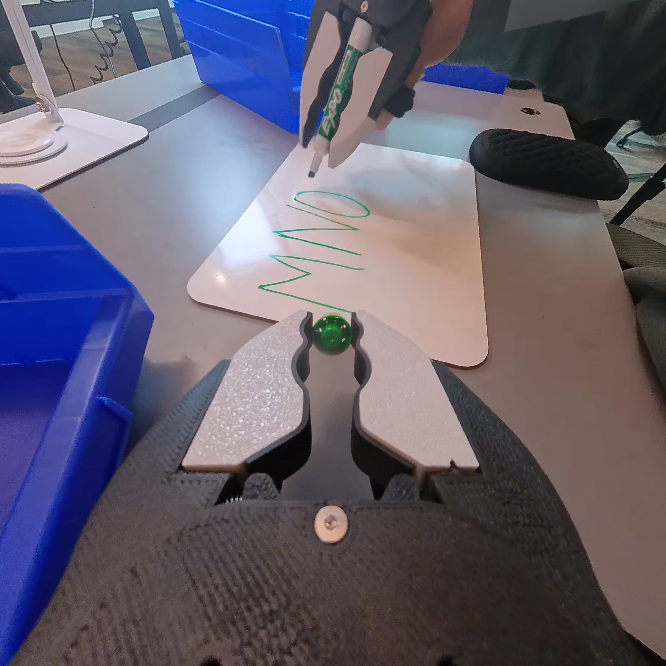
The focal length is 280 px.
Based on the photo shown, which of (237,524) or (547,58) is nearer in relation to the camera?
(237,524)

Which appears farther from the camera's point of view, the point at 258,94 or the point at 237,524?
the point at 258,94

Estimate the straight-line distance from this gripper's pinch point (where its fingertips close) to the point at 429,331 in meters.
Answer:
0.094

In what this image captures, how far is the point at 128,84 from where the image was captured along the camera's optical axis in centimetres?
46.7

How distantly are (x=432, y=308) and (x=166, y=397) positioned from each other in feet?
0.635

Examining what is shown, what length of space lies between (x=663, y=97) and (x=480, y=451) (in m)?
0.393

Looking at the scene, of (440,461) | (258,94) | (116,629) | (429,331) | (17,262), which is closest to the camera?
(116,629)

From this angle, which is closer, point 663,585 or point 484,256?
point 663,585

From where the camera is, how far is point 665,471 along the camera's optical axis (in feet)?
0.522

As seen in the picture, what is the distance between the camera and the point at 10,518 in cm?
9.0

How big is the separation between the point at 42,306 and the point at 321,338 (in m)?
0.147

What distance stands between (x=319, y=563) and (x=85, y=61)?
4.313 meters

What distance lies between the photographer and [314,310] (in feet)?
0.690

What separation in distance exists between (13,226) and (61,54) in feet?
14.592

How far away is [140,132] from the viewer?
14.09 inches

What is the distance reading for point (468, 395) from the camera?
8.2cm

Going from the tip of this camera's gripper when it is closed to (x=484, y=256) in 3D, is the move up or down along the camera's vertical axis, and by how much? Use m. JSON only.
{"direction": "up", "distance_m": 0.062}

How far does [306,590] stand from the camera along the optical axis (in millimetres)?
42

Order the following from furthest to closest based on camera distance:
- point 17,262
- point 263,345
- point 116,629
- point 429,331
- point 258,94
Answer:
1. point 258,94
2. point 429,331
3. point 17,262
4. point 263,345
5. point 116,629

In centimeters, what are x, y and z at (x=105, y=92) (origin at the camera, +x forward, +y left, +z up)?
(43.9, 35.8, 37.8)

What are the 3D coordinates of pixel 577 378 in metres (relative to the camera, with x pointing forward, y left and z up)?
(0.191, -0.167, -0.031)

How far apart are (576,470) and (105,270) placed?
0.271 m

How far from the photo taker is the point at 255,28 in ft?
1.077

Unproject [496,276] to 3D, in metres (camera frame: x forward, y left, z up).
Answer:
(0.246, -0.144, 0.049)

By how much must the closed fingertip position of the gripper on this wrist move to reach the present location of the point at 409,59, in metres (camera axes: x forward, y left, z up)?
(0.063, -0.057, 0.194)

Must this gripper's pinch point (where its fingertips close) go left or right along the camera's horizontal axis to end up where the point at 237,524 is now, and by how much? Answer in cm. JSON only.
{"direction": "left", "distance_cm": 1.7}

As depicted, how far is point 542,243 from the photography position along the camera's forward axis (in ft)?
0.913
